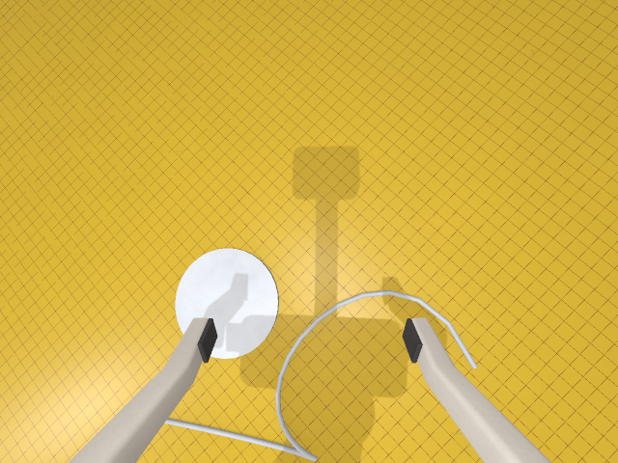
Find the distance between the coaster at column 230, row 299 and the camera. -> 21.5cm
how far is the hand from the point at column 437, row 403 at the finger tips -> 13.8cm
If I'm the end effector, what's the offset to the point at column 337, row 108 from my fingertips? -> right 2.5cm, up 9.8cm, forward 16.4cm
Checking alignment with the coaster: does the arm go left or right? -> left
What's the spacing between the jaw tips and the point at column 407, row 232? -> 12.1cm
